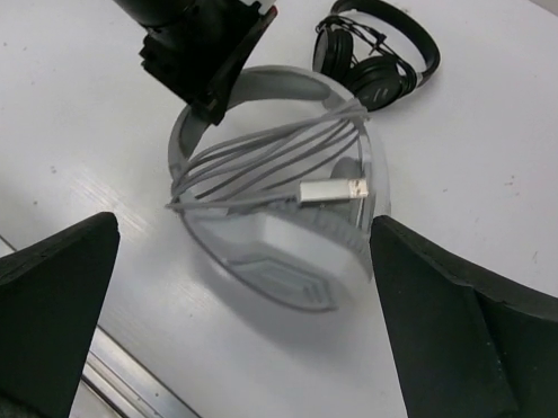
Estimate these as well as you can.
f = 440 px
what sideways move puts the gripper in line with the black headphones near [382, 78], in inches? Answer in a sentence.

Measured sideways from the fingers, the position of the black headphones near [382, 78] is 5.5 in right.

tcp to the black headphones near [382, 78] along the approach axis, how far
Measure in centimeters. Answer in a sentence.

The forward offset of the black headphones near [382, 78] from the gripper's fingertips along the gripper's axis is 31.2 cm.

